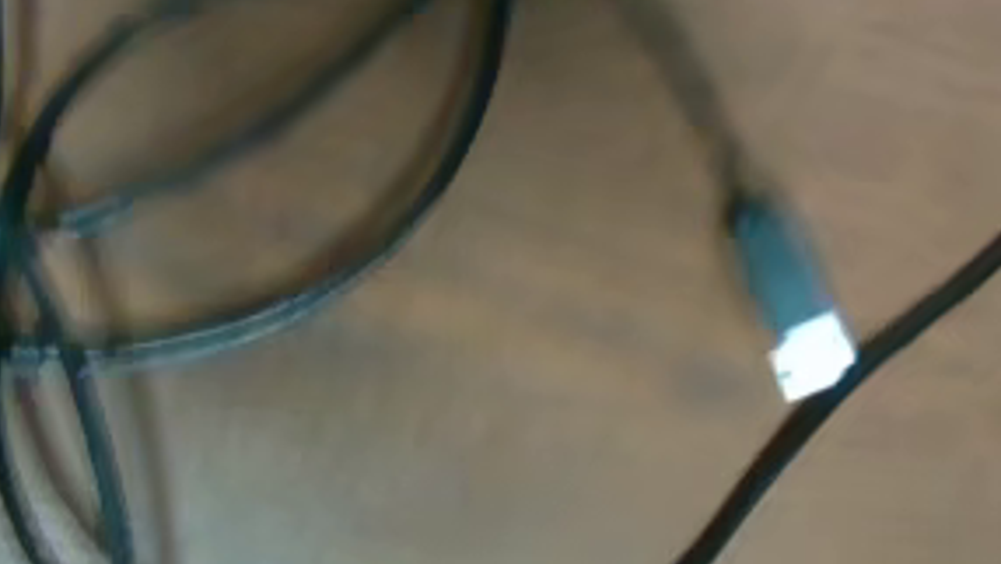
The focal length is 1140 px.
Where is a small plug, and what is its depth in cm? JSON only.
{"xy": [813, 352], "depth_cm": 25.6}
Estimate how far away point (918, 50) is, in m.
0.26
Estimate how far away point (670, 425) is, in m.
0.25
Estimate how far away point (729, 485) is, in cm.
25.5
